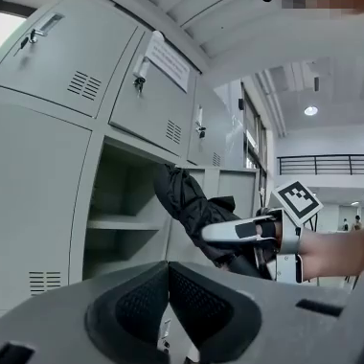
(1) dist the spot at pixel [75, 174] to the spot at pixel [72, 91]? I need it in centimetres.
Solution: I get 19.1cm.
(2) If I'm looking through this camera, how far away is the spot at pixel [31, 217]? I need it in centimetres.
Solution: The camera is 18.0cm from the spot at pixel [31, 217].
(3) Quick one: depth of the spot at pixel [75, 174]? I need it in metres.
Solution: It's about 0.252m away.
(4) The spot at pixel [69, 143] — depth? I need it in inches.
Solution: Estimated at 9.5in.
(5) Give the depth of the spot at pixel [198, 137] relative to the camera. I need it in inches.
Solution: It's roughly 22.5in from the lens.
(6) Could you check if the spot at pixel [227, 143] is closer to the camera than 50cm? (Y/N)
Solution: N
